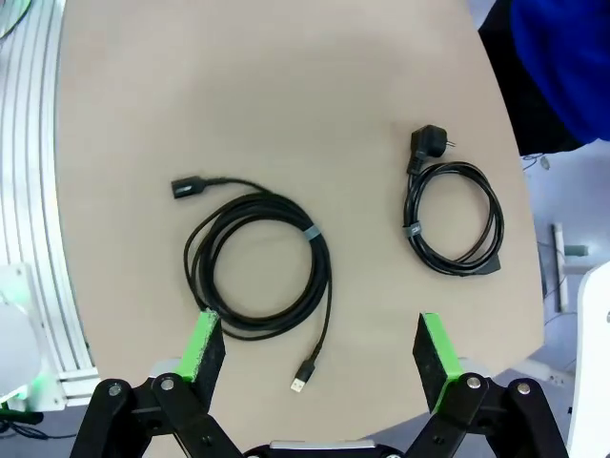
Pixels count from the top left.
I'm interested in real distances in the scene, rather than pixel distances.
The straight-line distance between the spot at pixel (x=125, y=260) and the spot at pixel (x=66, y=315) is 23.4 cm.
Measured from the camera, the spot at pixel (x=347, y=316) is 37.1 cm away.
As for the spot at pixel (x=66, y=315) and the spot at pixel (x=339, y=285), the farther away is the spot at pixel (x=66, y=315).
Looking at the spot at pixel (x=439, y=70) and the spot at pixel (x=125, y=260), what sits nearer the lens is the spot at pixel (x=125, y=260).
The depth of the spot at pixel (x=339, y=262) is 37.1 cm.
